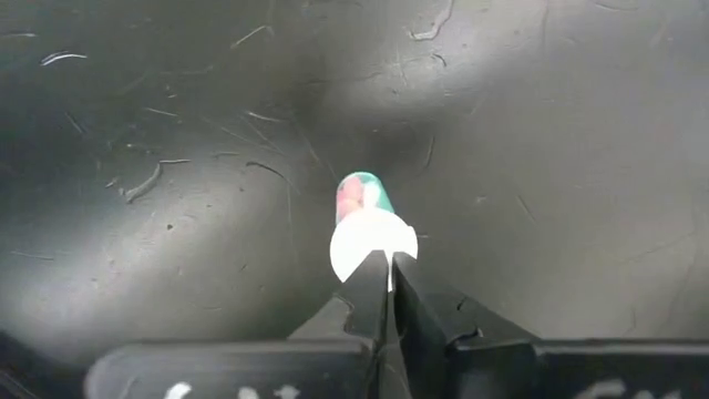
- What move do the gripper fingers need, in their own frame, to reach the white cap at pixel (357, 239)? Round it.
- 1 centimetre to the left, 1 centimetre up, 0 centimetres forward
